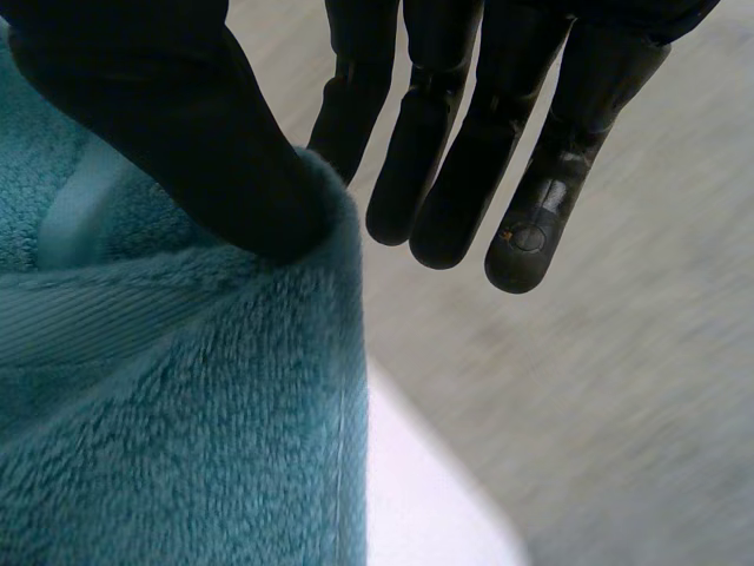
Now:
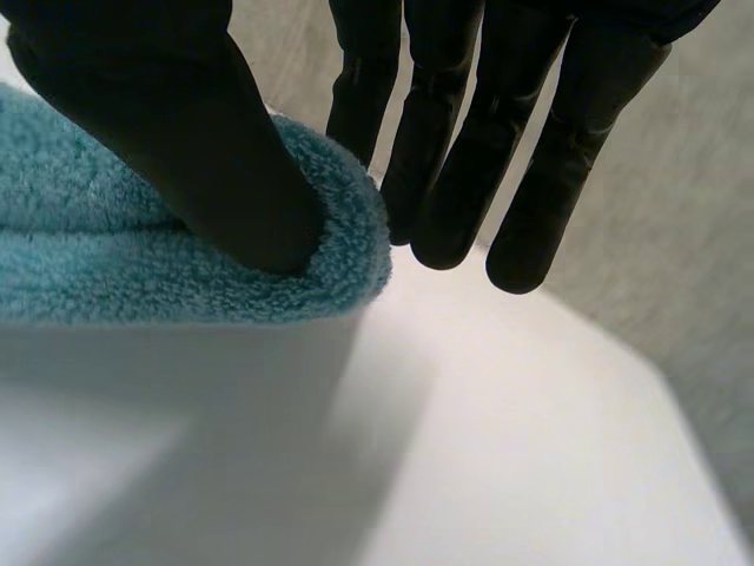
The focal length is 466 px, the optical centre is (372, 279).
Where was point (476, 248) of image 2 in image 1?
[388, 386]
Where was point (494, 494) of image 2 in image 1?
out of view
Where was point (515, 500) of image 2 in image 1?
out of view
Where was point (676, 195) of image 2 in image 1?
[577, 392]
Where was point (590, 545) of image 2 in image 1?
out of view
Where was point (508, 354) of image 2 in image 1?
[374, 539]
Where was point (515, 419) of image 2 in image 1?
out of view
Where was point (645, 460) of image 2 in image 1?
out of view
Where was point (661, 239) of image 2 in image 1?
[555, 427]
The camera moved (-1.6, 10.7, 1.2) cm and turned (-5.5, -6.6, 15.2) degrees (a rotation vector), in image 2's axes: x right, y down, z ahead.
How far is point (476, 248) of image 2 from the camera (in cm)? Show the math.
In image 1: (388, 386)
Lens distortion: small
With the camera's turn undone = (388, 386) rotated by (5.5, 6.6, -15.2) degrees = (463, 326)
Disparity in y = 326 − 248 = 78 px
Pixels from centre = 326 − 279 = 47 px
Depth = (focal length × move down − pixels from centre × move ahead) ÷ disparity = (466 × 10.7 − 47 × 1.2) ÷ 78 = (4986.2 − 56.4) ÷ 78 = 4929.8 ÷ 78 = 63.2 cm
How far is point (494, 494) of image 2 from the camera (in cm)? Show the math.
In image 1: out of view, so can't triangulate
Estimated depth ≈ 24.7 cm
